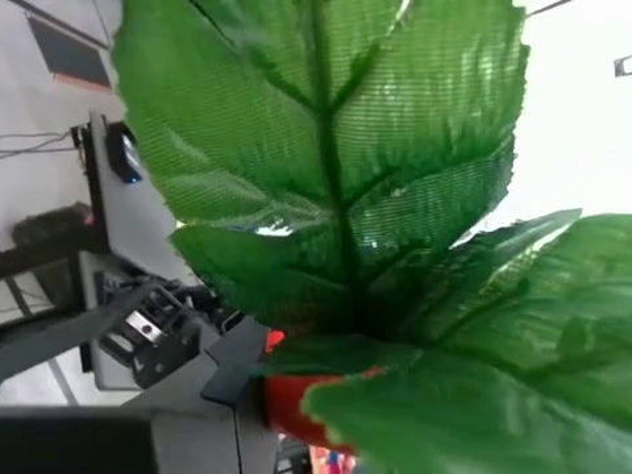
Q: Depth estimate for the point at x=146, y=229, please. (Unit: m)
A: 1.3 m.
